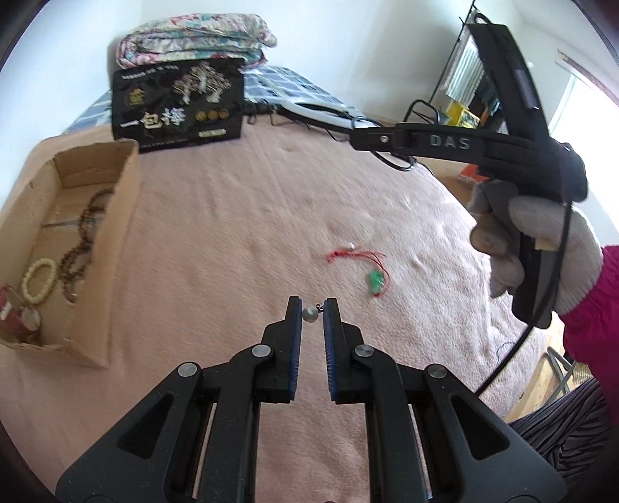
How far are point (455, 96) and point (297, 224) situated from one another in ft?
6.997

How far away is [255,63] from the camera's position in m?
0.872

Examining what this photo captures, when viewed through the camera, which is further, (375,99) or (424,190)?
(375,99)

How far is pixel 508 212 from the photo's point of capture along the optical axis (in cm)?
11.1

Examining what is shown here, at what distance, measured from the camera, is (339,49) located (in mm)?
1306

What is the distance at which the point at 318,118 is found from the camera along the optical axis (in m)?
0.475

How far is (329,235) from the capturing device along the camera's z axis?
0.930 ft

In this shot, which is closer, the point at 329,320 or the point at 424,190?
the point at 329,320

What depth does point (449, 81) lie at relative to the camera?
4.409 feet

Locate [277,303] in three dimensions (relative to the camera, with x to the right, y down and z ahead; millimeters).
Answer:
(-30, 54, 209)

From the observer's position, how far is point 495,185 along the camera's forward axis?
117 mm

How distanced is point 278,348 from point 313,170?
33.5cm

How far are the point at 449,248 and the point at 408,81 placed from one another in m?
2.103

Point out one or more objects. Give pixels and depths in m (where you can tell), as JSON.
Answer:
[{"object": "pendant", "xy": [374, 279], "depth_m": 0.256}, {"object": "brown bead necklace", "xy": [83, 240]}, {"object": "open cardboard box", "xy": [128, 217], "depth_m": 0.211}, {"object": "cream bracelet", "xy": [37, 279]}, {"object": "small pearl bead", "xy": [308, 314]}, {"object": "pink blanket", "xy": [232, 217], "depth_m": 0.263}]

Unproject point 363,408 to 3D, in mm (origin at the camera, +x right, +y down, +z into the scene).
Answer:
(44, 137, 162)

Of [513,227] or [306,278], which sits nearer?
[513,227]

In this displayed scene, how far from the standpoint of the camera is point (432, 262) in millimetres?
305

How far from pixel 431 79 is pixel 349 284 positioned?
2.450 metres
